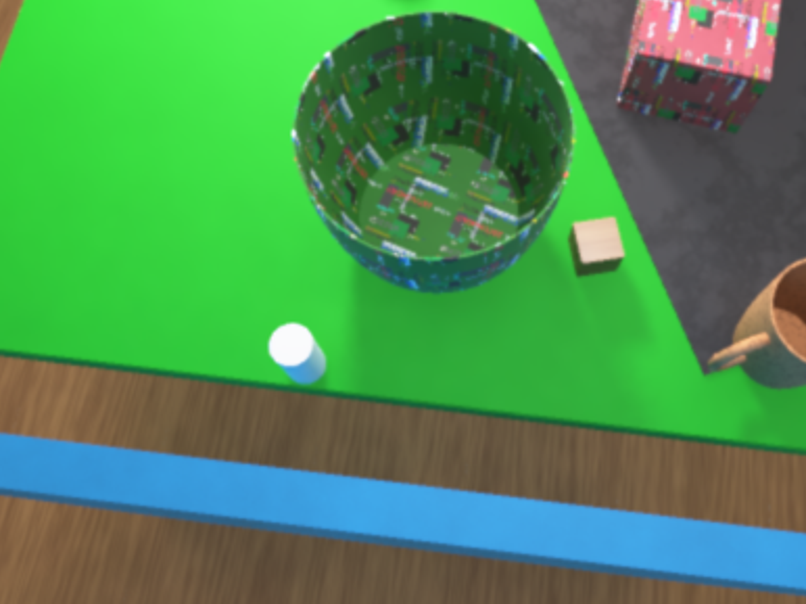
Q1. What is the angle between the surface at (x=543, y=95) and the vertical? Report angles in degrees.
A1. 3

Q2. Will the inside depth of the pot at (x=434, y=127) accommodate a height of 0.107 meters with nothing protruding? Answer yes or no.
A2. Yes

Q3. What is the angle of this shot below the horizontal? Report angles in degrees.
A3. 72

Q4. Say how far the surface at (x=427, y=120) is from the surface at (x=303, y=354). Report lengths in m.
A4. 0.251

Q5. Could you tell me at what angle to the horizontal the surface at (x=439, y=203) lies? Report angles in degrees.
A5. 0

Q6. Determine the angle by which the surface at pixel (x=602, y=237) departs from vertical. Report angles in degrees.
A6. 90

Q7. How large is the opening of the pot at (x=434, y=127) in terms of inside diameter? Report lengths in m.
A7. 0.204

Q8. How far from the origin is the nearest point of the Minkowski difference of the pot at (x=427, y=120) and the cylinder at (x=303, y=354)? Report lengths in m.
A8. 0.066

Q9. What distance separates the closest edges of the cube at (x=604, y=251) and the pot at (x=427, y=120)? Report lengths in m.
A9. 0.031

